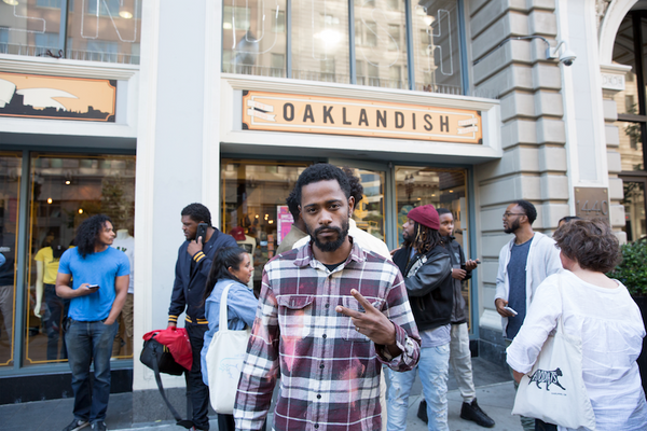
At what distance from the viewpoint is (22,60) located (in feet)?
14.7

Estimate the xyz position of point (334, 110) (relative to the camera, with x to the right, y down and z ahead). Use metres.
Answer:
(0.16, -1.52, 5.46)

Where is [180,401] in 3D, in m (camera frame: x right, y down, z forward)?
(-1.63, 2.12, 4.30)

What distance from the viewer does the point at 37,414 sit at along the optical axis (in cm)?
430

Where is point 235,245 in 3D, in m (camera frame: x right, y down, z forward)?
(-0.80, 0.27, 3.45)

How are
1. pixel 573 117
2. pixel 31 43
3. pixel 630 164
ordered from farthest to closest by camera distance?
pixel 630 164 > pixel 573 117 > pixel 31 43

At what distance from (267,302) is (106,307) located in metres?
3.02

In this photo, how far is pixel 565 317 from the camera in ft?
6.46

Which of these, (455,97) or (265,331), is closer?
(265,331)

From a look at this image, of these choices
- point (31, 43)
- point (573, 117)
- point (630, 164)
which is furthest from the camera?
point (630, 164)

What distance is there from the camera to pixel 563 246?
2.20 m

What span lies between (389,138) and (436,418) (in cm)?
380

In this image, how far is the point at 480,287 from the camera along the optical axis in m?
6.41

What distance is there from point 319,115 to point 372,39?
191 centimetres

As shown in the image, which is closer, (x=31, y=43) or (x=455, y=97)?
(x=31, y=43)

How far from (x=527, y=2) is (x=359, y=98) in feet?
10.6

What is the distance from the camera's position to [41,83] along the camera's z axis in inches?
179

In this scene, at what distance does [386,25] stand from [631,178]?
18.0 feet

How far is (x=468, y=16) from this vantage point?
267 inches

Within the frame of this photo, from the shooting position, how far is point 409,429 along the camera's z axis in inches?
154

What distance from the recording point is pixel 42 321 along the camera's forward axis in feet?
16.8

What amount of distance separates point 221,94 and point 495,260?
16.0ft
